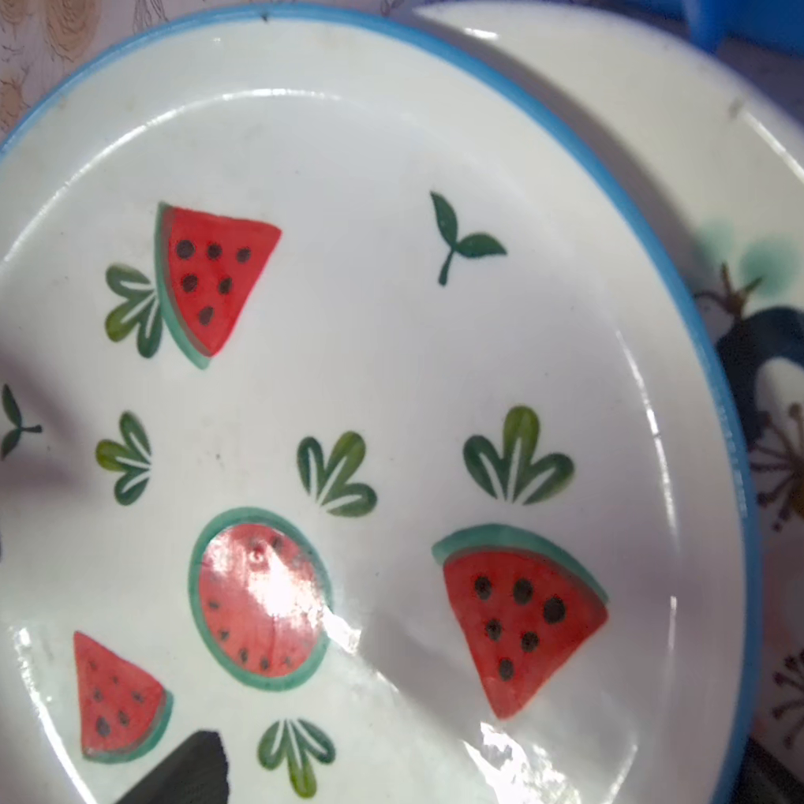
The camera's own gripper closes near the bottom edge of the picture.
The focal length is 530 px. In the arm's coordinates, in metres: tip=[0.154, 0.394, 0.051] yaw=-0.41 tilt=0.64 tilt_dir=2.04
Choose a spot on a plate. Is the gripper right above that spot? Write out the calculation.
Plate: pixel (319, 386)
Where the gripper would land: (497, 722)
Offset right in the image ≈ -0.040 m
Offset up in the image ≈ 0.064 m
Image right, in the arm's axes = (cos(yaw), sin(yaw)) = (cos(-0.41), sin(-0.41)) = (0.917, -0.399)
Image up, in the arm's axes = (-sin(yaw), cos(yaw)) = (0.399, 0.917)
Move = offset right * image right + offset up * image up = -0.040 * (0.917, -0.399) + 0.064 * (0.399, 0.917) = (-0.011, 0.075) m
Goal = tip + move = (0.154, 0.394) + (-0.011, 0.075) = (0.143, 0.469) m
Distance to move = sqrt((-0.011)^2 + 0.075^2) = 0.076 m
Lined up (within 0.02 m)? 0.076 >= 0.02, so no
